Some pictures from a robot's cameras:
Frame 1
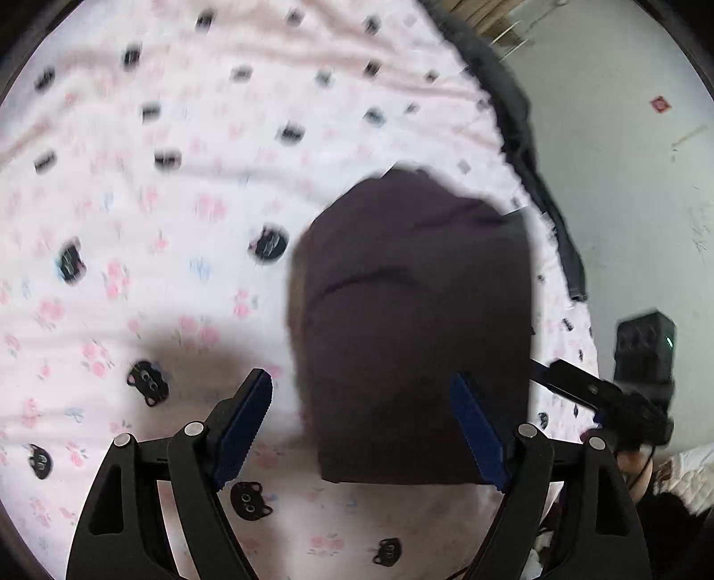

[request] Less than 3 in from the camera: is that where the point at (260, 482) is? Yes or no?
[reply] No
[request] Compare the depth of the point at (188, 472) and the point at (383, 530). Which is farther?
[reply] Farther: the point at (383, 530)
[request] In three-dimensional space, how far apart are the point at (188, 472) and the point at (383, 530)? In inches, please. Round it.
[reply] About 7 in apart.
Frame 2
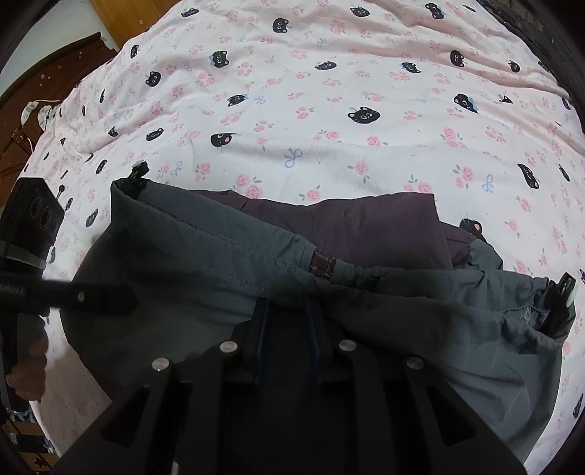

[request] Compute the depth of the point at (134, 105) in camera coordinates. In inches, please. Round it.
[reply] Around 11 in.
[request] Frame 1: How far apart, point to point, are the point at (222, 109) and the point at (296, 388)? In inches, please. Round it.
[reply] They're about 10 in apart.
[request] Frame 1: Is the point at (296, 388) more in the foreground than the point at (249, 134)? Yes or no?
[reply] Yes
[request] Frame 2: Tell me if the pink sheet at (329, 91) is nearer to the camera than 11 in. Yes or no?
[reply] Yes
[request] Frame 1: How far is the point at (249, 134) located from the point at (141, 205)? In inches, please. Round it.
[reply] Straight line: 5 in.
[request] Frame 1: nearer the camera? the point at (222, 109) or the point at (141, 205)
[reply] The point at (141, 205) is nearer.
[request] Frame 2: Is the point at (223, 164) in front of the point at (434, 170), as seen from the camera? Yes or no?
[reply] No
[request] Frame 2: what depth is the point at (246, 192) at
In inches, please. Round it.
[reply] It's roughly 7 in from the lens.
